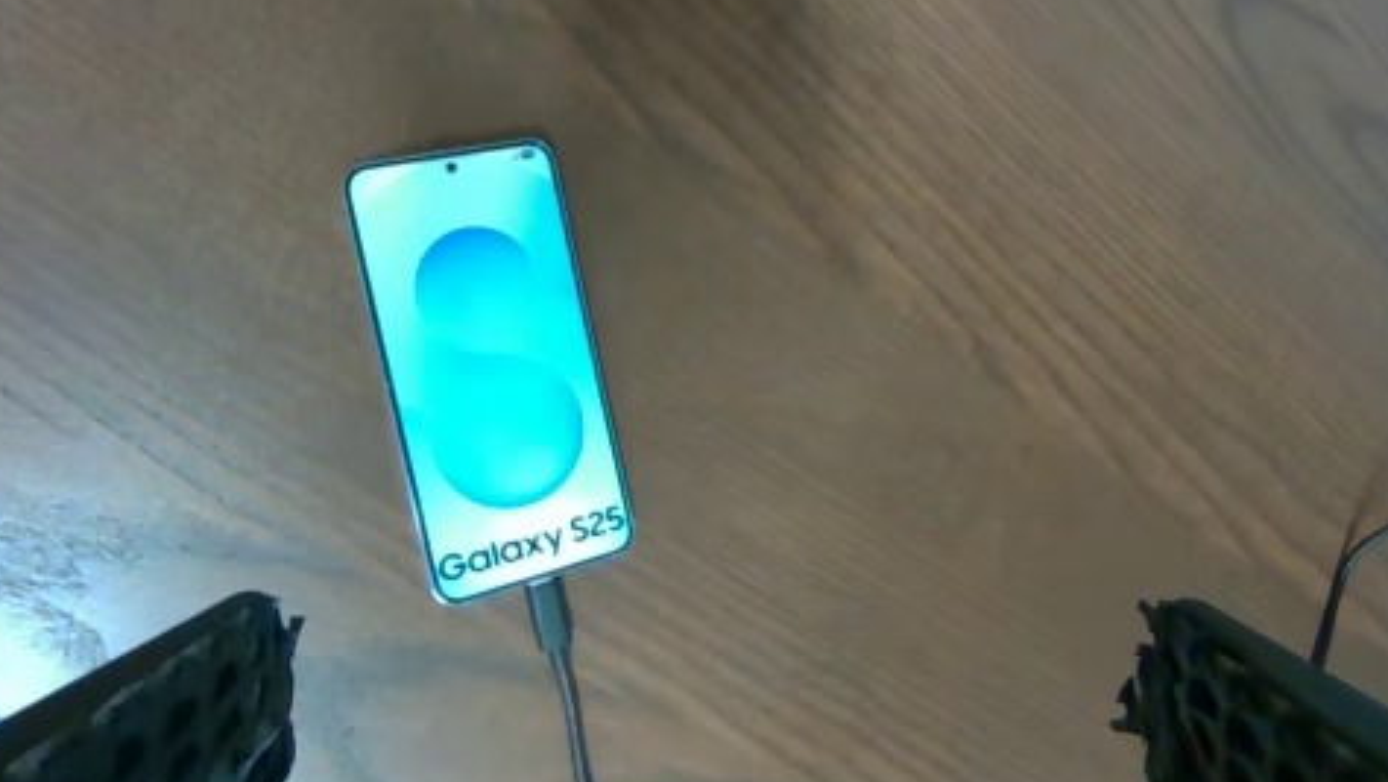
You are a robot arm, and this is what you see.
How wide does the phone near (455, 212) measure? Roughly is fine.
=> 3 in
